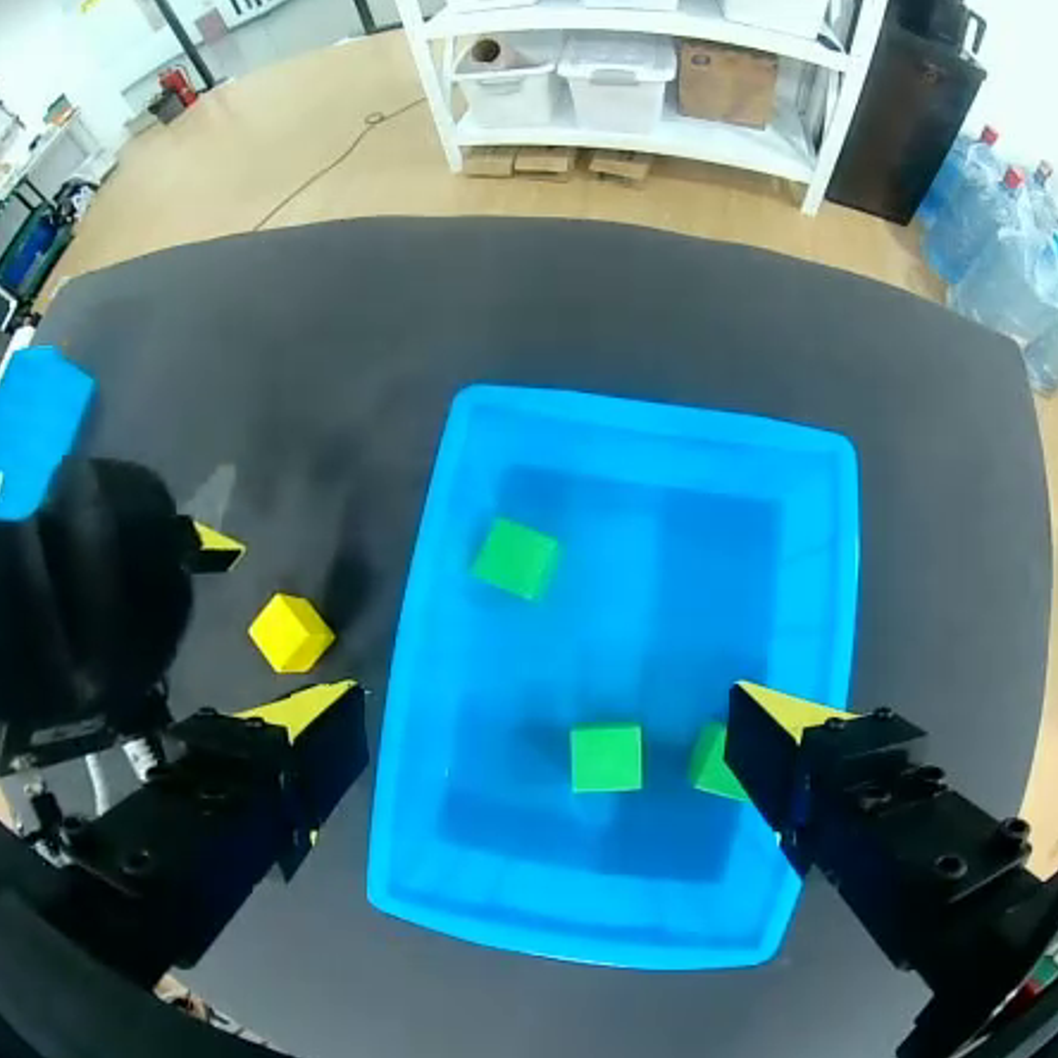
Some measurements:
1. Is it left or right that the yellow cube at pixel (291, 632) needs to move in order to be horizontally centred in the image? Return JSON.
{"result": "right"}
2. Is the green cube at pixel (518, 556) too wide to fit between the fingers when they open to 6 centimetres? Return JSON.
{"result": false}
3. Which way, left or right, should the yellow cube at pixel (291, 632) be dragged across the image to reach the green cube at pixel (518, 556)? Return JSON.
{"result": "right"}
